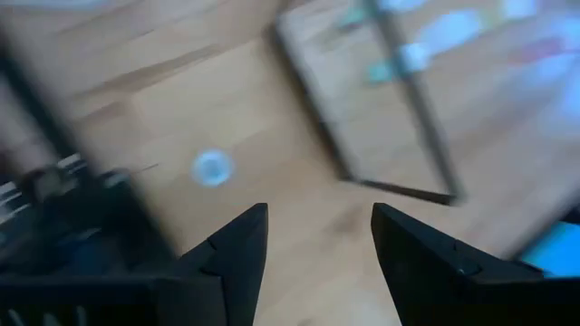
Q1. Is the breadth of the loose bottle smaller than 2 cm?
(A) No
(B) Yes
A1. (A)

